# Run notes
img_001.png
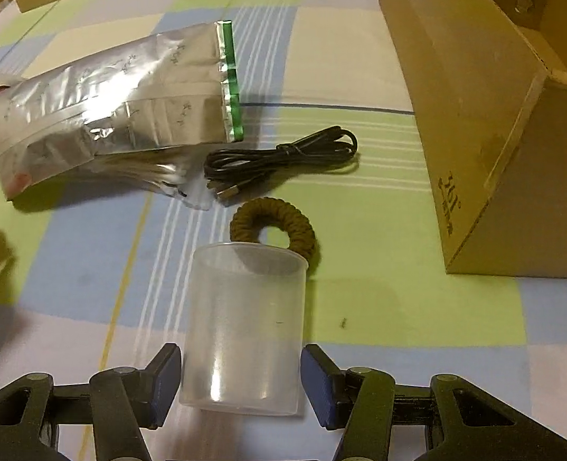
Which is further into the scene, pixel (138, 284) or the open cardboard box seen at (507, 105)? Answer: Between the open cardboard box seen at (507, 105) and pixel (138, 284), the one that lies farther from the camera is pixel (138, 284).
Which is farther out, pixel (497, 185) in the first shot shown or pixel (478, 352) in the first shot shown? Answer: Given pixel (497, 185) in the first shot shown and pixel (478, 352) in the first shot shown, the farther one from the lens is pixel (478, 352) in the first shot shown.
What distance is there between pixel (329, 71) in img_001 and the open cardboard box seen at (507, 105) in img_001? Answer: The open cardboard box seen at (507, 105) in img_001 lies at a distance from pixel (329, 71) in img_001 of about 20.4 centimetres.
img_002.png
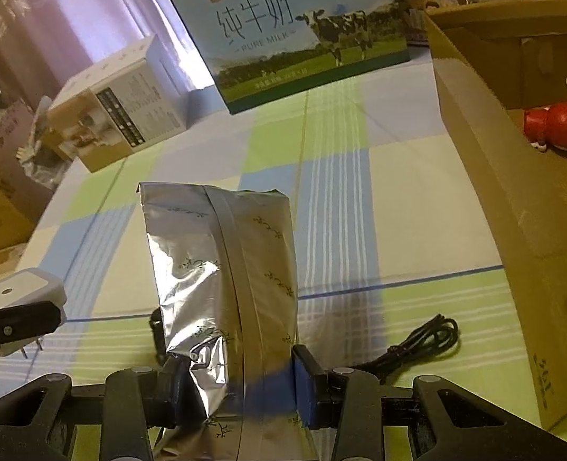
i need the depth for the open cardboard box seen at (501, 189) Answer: The open cardboard box seen at (501, 189) sits 23.6 centimetres from the camera.
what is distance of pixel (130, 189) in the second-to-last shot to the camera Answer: The scene depth at pixel (130, 189) in the second-to-last shot is 24.3 centimetres.
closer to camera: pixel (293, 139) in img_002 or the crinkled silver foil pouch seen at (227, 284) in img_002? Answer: Between pixel (293, 139) in img_002 and the crinkled silver foil pouch seen at (227, 284) in img_002, the one closer to the camera is the crinkled silver foil pouch seen at (227, 284) in img_002.
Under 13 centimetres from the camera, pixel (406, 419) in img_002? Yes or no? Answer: yes
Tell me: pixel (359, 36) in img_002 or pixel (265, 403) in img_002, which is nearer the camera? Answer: Checking pixel (359, 36) in img_002 against pixel (265, 403) in img_002, the one with less depth is pixel (265, 403) in img_002.
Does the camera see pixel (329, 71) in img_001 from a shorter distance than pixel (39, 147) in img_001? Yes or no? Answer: no
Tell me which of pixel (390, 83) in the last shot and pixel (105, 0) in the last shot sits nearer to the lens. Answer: Of pixel (390, 83) in the last shot and pixel (105, 0) in the last shot, the camera is closer to pixel (390, 83) in the last shot.
